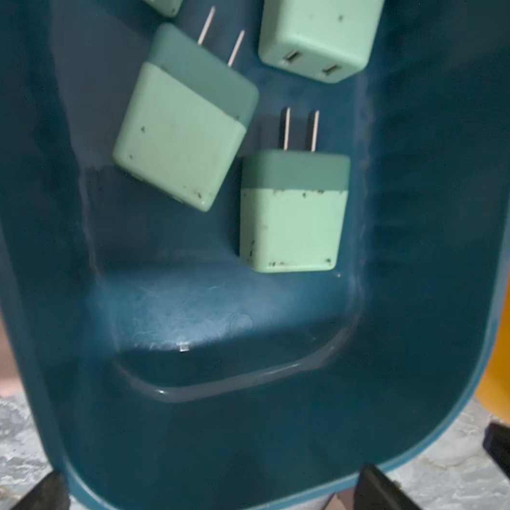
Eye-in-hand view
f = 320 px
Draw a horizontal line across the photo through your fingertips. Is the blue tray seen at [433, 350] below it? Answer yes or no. No.
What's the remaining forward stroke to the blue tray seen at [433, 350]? 2.1 inches from the fingertips.
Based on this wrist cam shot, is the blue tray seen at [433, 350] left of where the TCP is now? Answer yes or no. no
